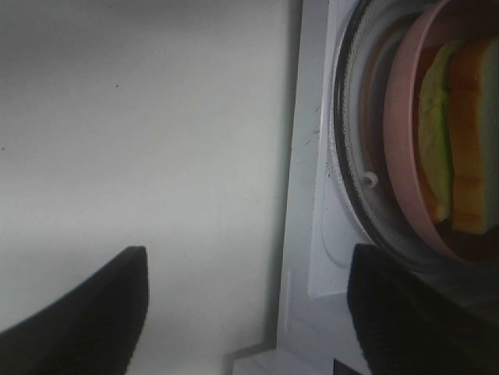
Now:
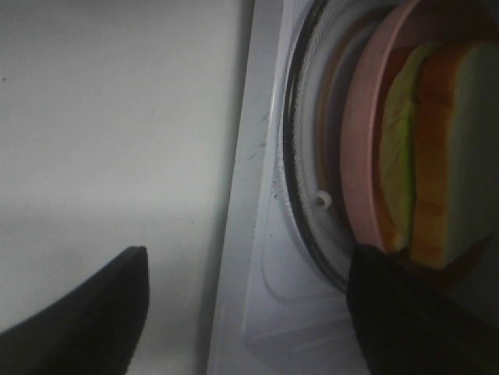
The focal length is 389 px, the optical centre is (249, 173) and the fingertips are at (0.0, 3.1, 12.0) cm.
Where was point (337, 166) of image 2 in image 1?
[381, 150]
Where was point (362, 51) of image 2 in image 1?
[397, 50]
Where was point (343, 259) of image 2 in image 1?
[392, 232]
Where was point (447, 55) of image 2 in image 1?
[472, 49]
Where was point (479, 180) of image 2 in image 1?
out of view
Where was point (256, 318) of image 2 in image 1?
[320, 280]
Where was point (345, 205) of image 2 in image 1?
[391, 183]
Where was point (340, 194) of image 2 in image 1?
[385, 174]
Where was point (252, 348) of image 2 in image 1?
[318, 303]
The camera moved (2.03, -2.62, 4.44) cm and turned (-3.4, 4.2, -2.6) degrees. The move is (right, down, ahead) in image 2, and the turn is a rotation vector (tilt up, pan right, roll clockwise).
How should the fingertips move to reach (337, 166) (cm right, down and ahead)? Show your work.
Same point in image 1: (381, 150)
Lens distortion: small
Corrected for the turn = (381, 150) rotated by (3.4, -4.2, 2.6) degrees = (352, 133)
Parallax in y = 133 - 166 = -33 px
Pixels from centre = 133 - 173 = -40 px
Depth = (focal length * move down - pixels from centre * move ahead) / parallax = (389 * (-2.62) - (-40) * 4.44) / (-33) = (-1019.18 - (-177.6)) / (-33) = -841.58 / (-33) = 25.5 cm
Right of the camera = (x - centre x) * depth / focal length = (337 - 249) * 25.5 / 389 = 5.8 cm
Down from the camera = (y - centre y) * depth / focal length = (166 - 173) * 25.5 / 389 = -0.5 cm
From the fingertips = (right, down, depth) - fingertips = (5.8, -0.5, 25.5) - (0.0, 3.1, 12.0) = (5.8, -3.6, 13.5) cm
If I closed now, would that point be between the fingertips? no
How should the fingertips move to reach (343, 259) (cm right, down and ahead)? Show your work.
Same point in image 1: (392, 232)
Lens distortion: small
Corrected for the turn = (392, 232) rotated by (3.4, -4.2, 2.6) degrees = (357, 213)
Parallax in y = 213 - 259 = -46 px
Pixels from centre = 213 - 173 = 40 px
Depth = (focal length * move down - pixels from centre * move ahead) / parallax = (389 * (-2.62) - 40 * 4.44) / (-46) = (-1019.18 - 177.6) / (-46) = -1196.78 / (-46) = 26.0 cm
Right of the camera = (x - centre x) * depth / focal length = (343 - 249) * 26.0 / 389 = 6.3 cm
Down from the camera = (y - centre y) * depth / focal length = (259 - 173) * 26.0 / 389 = 5.7 cm
From the fingertips = (right, down, depth) - fingertips = (6.3, 5.7, 26.0) - (0.0, 3.1, 12.0) = (6.3, 2.6, 14.0) cm
If I closed now, would that point be between the fingertips? no
